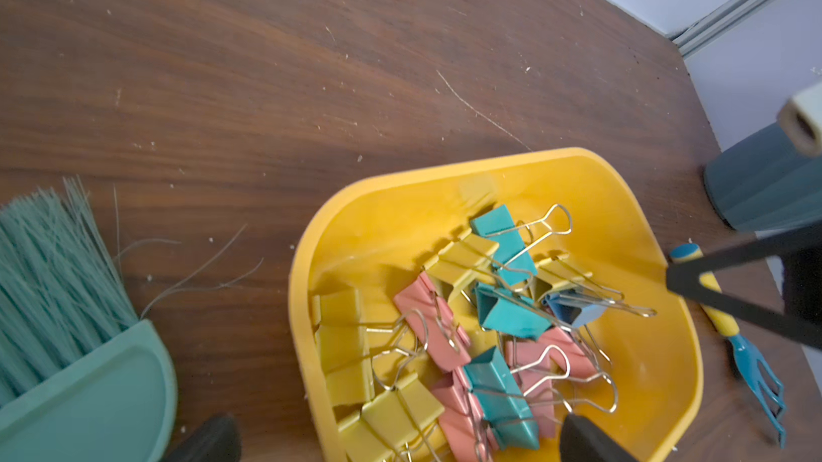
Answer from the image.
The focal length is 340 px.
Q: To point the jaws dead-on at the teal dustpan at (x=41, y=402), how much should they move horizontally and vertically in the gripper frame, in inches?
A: Left by 5.1 inches and down by 0.8 inches.
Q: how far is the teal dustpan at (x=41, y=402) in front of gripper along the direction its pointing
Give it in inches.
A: Roughly 0.8 inches.
